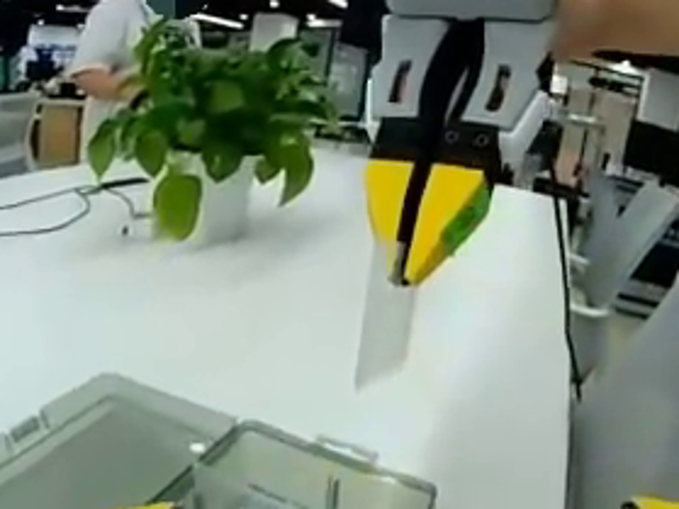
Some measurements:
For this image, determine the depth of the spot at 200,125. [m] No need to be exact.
approximately 0.63 m
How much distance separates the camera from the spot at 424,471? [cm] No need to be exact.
approximately 31 cm
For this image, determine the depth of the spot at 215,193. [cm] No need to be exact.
approximately 68 cm
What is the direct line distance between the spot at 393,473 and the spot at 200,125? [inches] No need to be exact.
approximately 20 in
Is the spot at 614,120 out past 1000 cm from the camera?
nope
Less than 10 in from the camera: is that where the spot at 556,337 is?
nope
